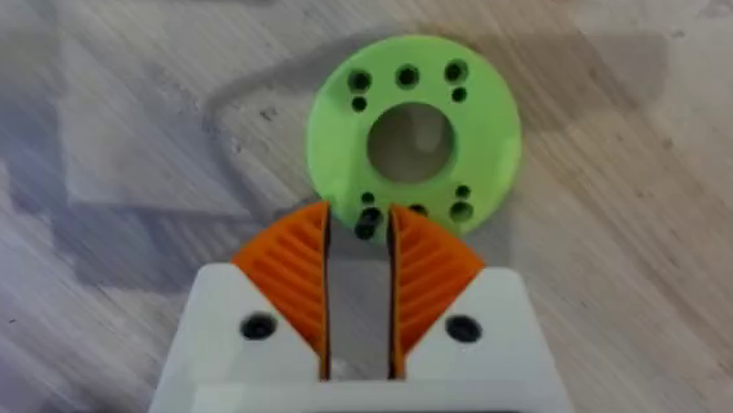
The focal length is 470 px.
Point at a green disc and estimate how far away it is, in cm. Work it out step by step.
Location: (423, 70)
Endpoints: (307, 145), (520, 126)
Size in the image = √((520 − 307)² + (145 − 126)²) = 214 px
Physical size ≈ 8.6 cm
Depth = focal length × physical size ÷ size in the image = 470 × 8.6 ÷ 214 = 18.9 cm
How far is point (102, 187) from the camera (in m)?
0.225
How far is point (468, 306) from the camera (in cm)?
14.2
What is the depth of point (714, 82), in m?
0.196
